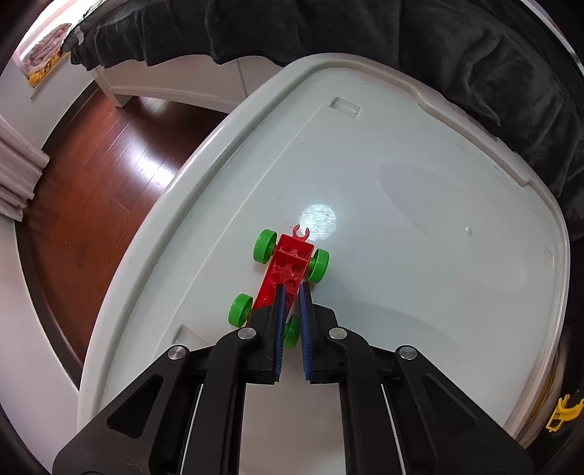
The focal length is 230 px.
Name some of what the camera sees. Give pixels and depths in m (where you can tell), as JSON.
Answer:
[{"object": "black blanket", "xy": [438, 55]}, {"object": "white plastic lid", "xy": [420, 227], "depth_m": 0.143}, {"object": "red toy car", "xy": [288, 269], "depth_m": 0.121}]

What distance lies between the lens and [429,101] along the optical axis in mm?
169

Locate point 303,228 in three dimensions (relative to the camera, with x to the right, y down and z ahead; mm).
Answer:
(6, -6, 144)

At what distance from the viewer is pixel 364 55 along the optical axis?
0.192 m

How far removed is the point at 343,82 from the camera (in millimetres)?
184

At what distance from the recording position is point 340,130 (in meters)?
0.166

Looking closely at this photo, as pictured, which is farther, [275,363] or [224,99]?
[224,99]

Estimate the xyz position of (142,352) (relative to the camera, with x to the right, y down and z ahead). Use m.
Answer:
(-0.113, 0.086, 0.122)

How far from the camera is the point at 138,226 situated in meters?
0.550

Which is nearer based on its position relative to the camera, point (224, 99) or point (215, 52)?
point (215, 52)

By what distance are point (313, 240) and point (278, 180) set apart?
0.162 ft

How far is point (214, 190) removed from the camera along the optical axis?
0.153m

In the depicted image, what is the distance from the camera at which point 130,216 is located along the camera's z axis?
55.9 centimetres

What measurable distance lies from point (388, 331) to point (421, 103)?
21.6 cm

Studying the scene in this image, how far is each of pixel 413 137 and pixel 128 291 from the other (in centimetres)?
26.3

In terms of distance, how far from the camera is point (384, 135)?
0.165 m

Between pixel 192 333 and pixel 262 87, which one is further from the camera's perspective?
pixel 262 87

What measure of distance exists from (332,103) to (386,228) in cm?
12.2
